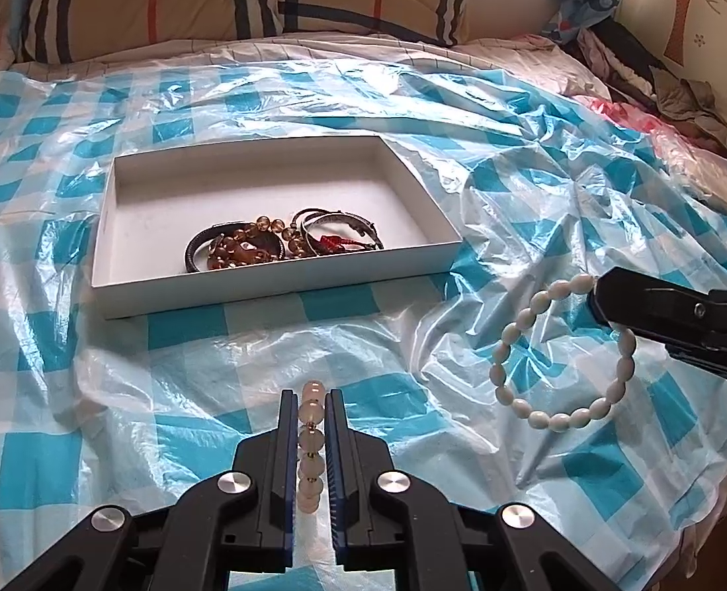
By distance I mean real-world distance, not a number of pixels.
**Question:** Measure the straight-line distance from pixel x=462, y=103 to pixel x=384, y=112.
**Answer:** 19.4 cm

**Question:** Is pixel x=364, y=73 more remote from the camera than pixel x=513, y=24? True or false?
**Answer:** false

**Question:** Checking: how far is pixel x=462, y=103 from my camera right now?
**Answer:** 67.5 cm

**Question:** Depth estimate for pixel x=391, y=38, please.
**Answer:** 91.6 cm

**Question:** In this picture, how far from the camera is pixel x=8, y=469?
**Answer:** 14.8 cm

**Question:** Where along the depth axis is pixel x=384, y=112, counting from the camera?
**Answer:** 57.7 cm

